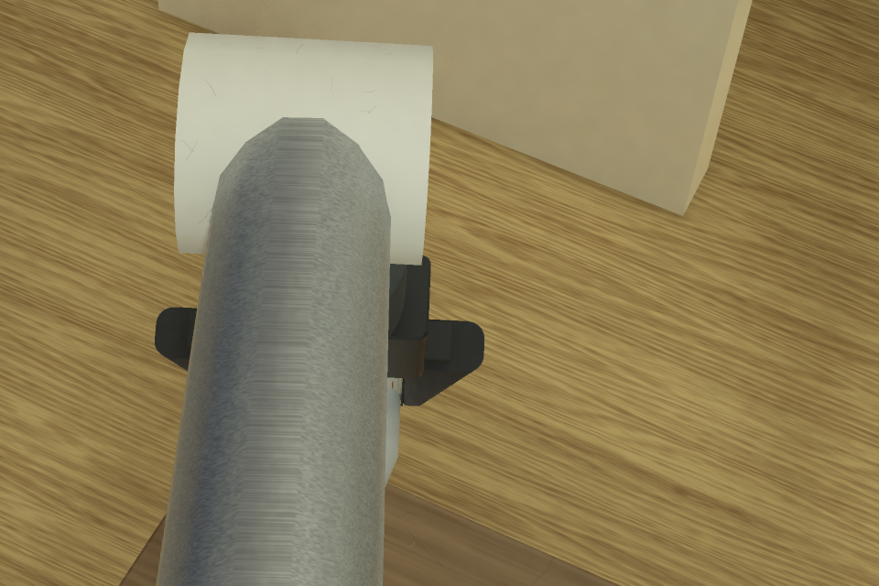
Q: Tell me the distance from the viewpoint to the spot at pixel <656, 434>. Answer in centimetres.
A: 198 centimeters
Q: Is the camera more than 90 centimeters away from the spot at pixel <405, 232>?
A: no
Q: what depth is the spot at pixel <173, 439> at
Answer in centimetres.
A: 194 centimeters
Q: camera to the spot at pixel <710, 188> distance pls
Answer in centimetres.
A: 218 centimeters
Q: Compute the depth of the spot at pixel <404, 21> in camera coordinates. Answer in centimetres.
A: 212 centimeters
